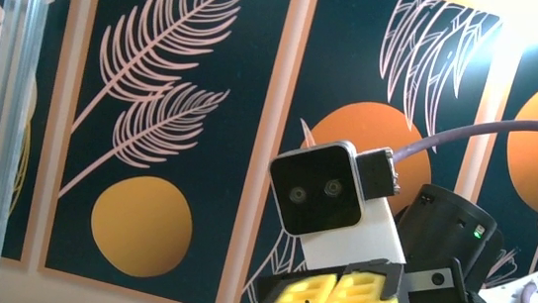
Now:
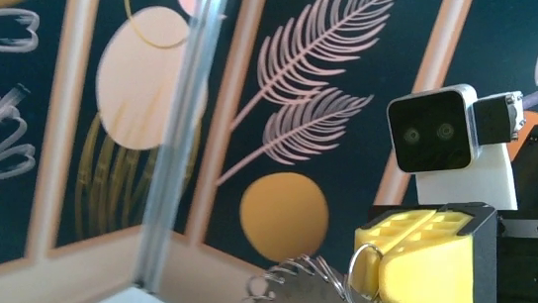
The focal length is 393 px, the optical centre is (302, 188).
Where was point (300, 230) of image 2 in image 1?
[162, 238]
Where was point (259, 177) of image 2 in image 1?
[110, 184]
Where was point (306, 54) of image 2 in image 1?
[154, 47]
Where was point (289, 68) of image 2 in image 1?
[136, 62]
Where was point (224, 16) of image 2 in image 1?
[50, 0]
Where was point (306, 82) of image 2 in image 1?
[156, 77]
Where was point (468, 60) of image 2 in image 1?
[319, 56]
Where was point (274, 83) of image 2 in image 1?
[120, 78]
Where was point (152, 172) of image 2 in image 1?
out of view
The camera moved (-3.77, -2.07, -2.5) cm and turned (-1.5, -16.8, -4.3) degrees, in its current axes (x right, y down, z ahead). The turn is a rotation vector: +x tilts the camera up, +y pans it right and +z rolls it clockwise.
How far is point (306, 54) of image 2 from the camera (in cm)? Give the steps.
Same point in image 1: (154, 47)
Lens distortion: small
Corrected for the turn = (154, 47) rotated by (1.5, 16.8, 4.3) degrees = (285, 38)
Parallax in x = 285 - 306 = -21 px
Pixels from centre = 285 - 302 = -17 px
Depth = (focal length * move right - pixels from centre * move ahead) / parallax = (393 * (-3.77) - (-17) * (-2.5)) / (-21) = (-1481.61 - 42.5) / (-21) = -1524.11 / (-21) = 72.6 cm
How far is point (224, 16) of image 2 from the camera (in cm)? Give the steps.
Same point in image 1: (50, 0)
Lens distortion: small
Corrected for the turn = (50, 0) rotated by (1.5, 16.8, 4.3) degrees = (201, -1)
Parallax in x = 201 - 224 = -23 px
Pixels from centre = 201 - 302 = -101 px
Depth = (focal length * move right - pixels from centre * move ahead) / parallax = (393 * (-3.77) - (-101) * (-2.5)) / (-23) = (-1481.61 - 252.5) / (-23) = -1734.11 / (-23) = 75.4 cm
